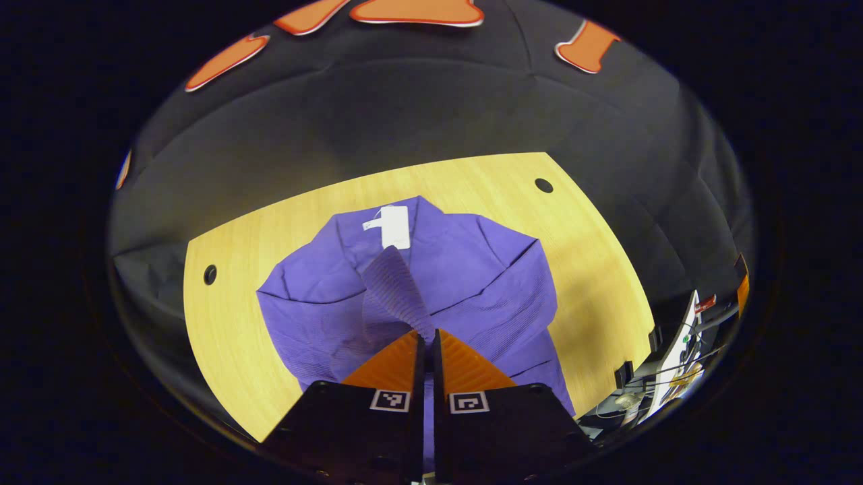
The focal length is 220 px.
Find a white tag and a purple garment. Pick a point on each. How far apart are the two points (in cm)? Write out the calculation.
White tag: pixel (391, 221), depth ~ 39.8 cm
Purple garment: pixel (472, 265), depth ~ 35.6 cm
Difference across the image ~ 16.9 cm
Depth difference = 39.8 - 35.6 = 4.2 cm
Straight-line distance = sqrt(difference across the image**2 + depth difference**2) = sqrt(16.9**2 + 4.2**2) = 17.4 cm
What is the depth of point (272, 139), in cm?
24.4
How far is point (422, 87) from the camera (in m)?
0.26
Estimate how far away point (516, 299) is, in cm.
31.1
